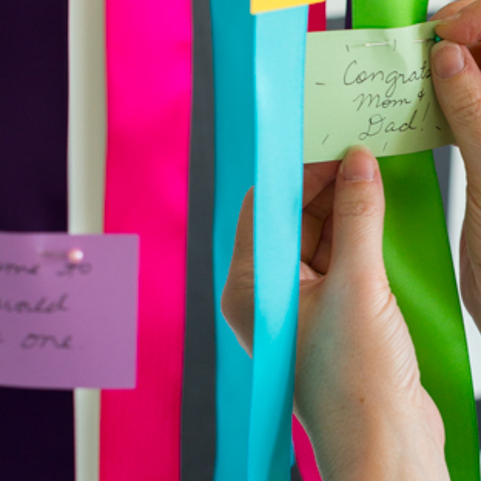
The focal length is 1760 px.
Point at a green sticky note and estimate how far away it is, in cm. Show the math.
Location: (370, 93)
Opposite edges: (306, 102), (430, 84)
Size in pixels = sqrt((430 - 306)^2 + (102 - 84)^2) = 125 px
Physical size: about 6.0 cm
Depth = focal length * physical size / size in pixels = 1760 * 6.0 / 125 = 84.5 cm
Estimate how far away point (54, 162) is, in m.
0.770
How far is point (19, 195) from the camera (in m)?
0.769
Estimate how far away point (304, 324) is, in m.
0.810
